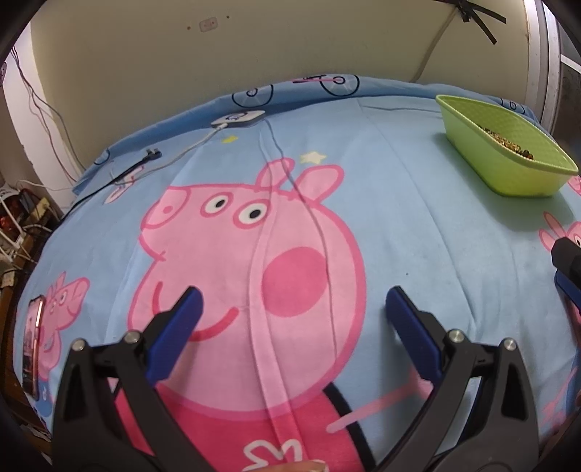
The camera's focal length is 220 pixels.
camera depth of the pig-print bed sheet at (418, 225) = 14.4 centimetres
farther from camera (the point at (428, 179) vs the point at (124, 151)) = the point at (124, 151)
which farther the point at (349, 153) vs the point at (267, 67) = the point at (267, 67)
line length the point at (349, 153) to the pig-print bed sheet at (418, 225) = 11.4 centimetres
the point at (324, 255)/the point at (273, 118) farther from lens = the point at (273, 118)
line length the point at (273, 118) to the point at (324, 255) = 27.4 centimetres
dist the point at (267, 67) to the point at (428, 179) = 33.4 centimetres
